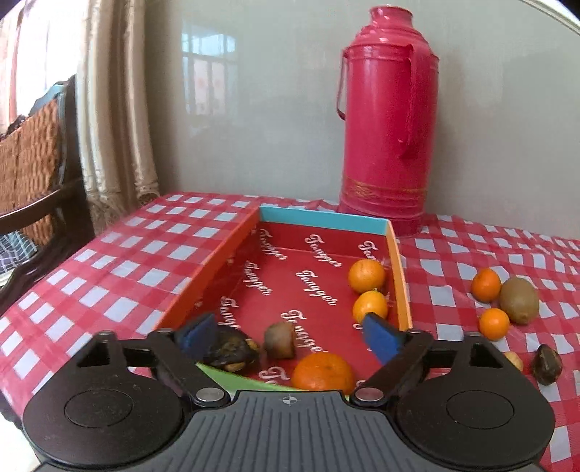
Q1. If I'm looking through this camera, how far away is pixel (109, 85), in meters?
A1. Looks like 0.419 m.

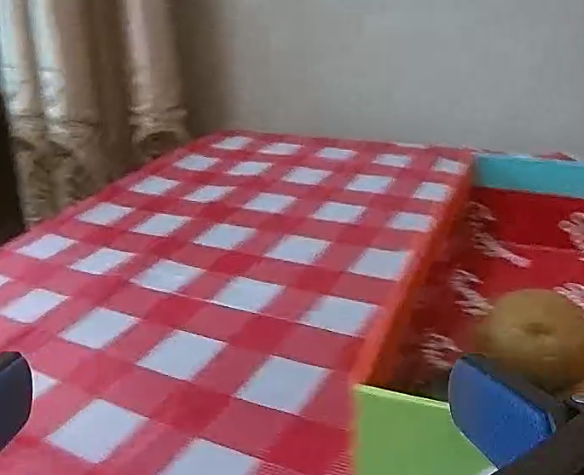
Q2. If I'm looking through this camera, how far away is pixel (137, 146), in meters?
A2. Looks like 0.680 m.

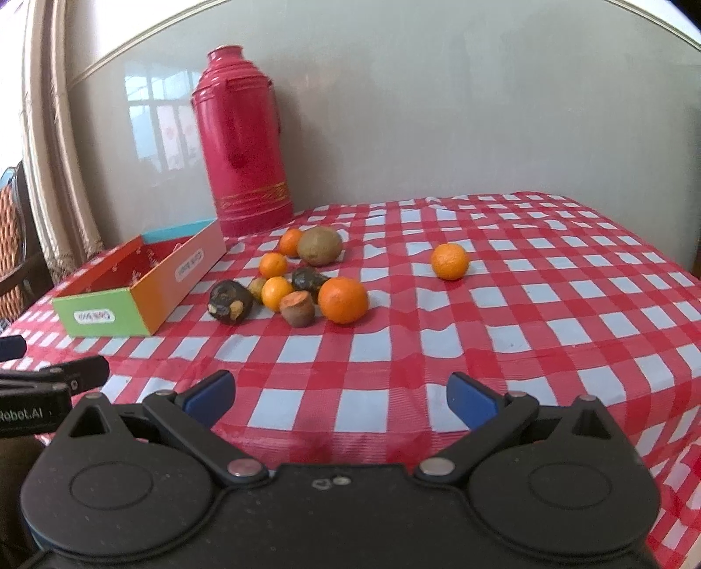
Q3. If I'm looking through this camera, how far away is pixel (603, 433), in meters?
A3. Looks like 0.060 m.

